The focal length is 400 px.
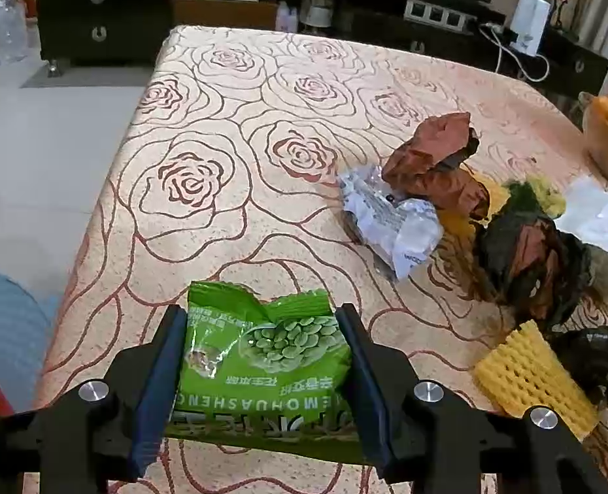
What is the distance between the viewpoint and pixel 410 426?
0.246 feet

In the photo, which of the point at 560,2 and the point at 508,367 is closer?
the point at 508,367

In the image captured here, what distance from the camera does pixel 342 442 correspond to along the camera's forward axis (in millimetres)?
100

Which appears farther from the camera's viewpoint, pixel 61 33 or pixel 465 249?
pixel 61 33

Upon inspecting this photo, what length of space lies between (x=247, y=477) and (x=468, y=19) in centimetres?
153.0

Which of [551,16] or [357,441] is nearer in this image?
[357,441]

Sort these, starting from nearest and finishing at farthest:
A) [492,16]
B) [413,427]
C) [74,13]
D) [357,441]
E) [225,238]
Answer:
[413,427]
[357,441]
[225,238]
[74,13]
[492,16]

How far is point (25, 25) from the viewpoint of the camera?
1.251 metres

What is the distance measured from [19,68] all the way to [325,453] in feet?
5.827

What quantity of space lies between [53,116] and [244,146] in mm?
1033

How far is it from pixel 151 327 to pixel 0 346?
0.192 meters

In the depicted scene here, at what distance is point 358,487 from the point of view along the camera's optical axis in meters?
0.155

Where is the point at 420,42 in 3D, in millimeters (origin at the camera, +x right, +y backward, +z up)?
(421, -1230, 691)

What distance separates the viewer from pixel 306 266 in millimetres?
241

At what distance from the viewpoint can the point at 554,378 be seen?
181mm

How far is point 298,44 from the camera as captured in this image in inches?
21.34

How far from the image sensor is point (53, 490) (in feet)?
0.157

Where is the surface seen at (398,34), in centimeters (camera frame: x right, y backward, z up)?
(33.6, -120.6, 70.3)

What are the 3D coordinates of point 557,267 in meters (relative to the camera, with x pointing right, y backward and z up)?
(0.163, -0.222, -0.016)

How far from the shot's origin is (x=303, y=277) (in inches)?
9.23

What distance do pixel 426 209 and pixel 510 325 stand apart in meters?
0.095

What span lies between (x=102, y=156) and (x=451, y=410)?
1.034 m

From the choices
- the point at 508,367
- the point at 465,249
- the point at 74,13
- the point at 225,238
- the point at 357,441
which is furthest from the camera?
the point at 74,13
